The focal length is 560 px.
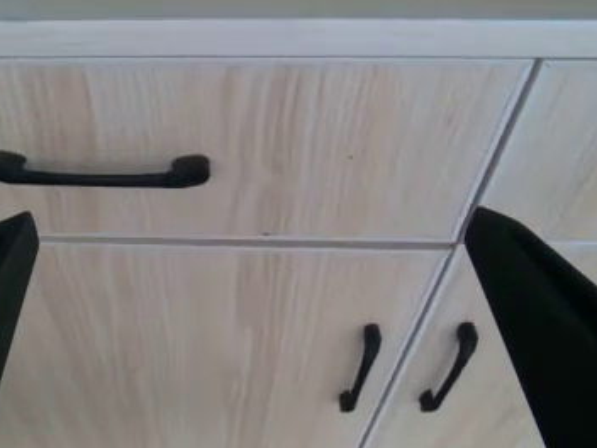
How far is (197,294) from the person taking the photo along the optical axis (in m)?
0.387

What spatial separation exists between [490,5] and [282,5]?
3.78 inches

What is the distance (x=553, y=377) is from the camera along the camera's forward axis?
0.099 m

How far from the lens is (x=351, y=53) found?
25.6 cm

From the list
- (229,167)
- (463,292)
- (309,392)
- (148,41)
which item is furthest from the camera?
(309,392)

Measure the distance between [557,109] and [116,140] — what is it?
0.220 meters

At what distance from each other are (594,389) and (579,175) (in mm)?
280

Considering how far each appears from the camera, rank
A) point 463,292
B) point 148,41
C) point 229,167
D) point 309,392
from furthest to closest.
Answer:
point 309,392
point 463,292
point 229,167
point 148,41

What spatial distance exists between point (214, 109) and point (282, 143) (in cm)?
4.1

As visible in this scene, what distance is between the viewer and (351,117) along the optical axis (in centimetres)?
28.0

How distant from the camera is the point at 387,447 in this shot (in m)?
0.644

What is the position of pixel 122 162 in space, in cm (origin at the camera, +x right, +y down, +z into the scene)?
(-9.3, -3.3, 28.2)

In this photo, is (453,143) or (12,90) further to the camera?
(453,143)

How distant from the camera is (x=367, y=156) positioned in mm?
301

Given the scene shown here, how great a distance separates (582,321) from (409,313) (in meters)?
0.345

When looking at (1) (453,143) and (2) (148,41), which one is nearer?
(2) (148,41)

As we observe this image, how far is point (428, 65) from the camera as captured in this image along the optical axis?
0.264m

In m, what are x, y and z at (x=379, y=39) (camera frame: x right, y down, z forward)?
(0.034, -0.081, 0.256)

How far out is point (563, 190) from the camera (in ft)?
1.142

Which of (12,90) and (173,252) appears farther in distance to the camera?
(173,252)

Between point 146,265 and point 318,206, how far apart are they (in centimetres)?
11.9

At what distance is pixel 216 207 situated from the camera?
316 millimetres

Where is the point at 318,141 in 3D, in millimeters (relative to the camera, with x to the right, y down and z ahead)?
(8, -41, 288)
